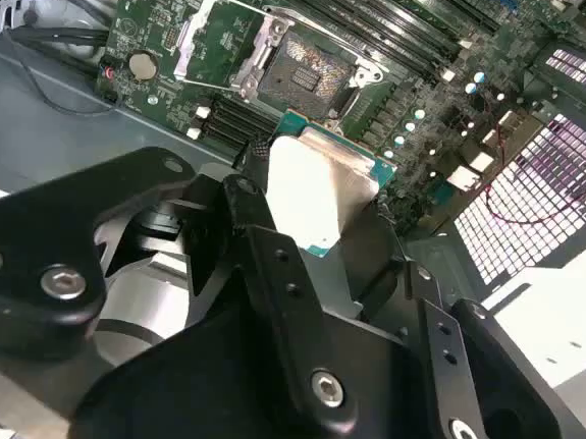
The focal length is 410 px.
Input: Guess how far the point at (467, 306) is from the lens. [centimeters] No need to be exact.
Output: 12
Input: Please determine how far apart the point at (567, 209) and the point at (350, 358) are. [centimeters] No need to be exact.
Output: 24
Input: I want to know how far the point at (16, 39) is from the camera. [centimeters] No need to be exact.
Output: 29
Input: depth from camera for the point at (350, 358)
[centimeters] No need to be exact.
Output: 8
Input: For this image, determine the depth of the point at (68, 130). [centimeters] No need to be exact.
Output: 27
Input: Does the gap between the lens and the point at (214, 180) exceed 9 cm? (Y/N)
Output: Y
